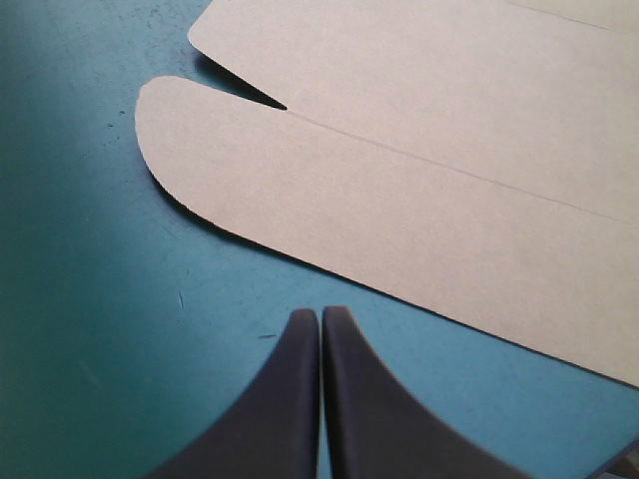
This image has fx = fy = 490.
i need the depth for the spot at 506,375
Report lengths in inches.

Roughly 10.1 in.

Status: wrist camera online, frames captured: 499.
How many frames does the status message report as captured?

The status message reports 499 captured frames.

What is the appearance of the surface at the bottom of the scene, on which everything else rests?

It is a smooth, dark teal surface with a few small marks on it.

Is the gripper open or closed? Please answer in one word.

Closed

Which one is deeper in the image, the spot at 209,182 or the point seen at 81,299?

The spot at 209,182.

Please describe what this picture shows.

A flat, light brown, cardboard-like sheet with rounded flaps lies on a teal surface, with the dark fingers of a gripper visible at the bottom edge.

